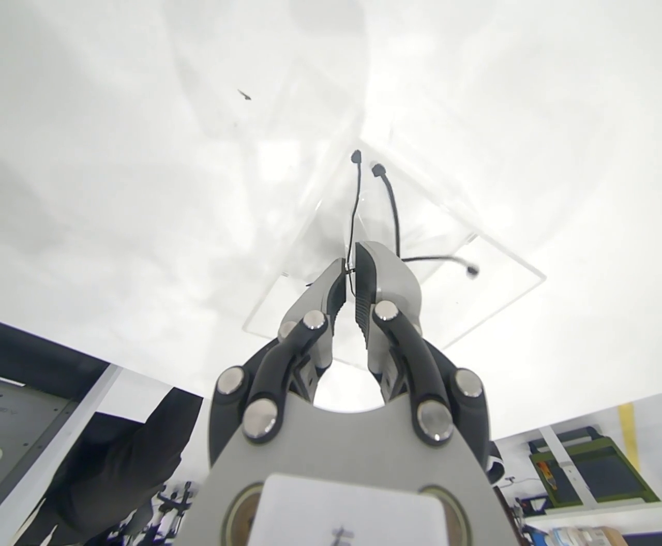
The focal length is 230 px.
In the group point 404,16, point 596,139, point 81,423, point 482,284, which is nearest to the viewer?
point 404,16

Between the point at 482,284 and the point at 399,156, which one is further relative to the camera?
the point at 482,284

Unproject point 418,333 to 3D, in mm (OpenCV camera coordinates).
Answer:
(23, 27, 78)

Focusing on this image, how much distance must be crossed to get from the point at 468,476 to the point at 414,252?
0.10m

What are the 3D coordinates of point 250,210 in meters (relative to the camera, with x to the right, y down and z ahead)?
(-0.052, -0.023, 0.119)

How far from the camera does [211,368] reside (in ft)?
0.66

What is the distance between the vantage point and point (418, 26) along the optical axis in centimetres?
8.1

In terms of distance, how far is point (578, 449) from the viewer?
1.98 m

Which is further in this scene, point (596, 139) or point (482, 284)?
point (482, 284)

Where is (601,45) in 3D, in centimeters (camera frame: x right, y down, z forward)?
(9.3, -7.8, 8.4)

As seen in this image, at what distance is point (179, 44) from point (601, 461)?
10.738 ft

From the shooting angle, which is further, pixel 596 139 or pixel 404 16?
pixel 596 139

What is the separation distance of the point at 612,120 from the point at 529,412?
0.31m

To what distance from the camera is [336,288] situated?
103 millimetres

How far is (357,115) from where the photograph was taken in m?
0.10

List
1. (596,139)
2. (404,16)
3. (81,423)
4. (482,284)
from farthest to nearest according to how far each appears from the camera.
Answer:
(81,423) > (482,284) > (596,139) > (404,16)

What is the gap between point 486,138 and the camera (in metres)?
0.10

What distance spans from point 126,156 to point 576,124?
0.20m

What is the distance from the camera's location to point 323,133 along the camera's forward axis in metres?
0.10

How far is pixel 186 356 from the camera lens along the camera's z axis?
7.47 inches

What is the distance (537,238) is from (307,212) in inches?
5.17

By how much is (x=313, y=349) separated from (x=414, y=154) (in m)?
0.09

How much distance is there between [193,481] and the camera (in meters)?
2.88
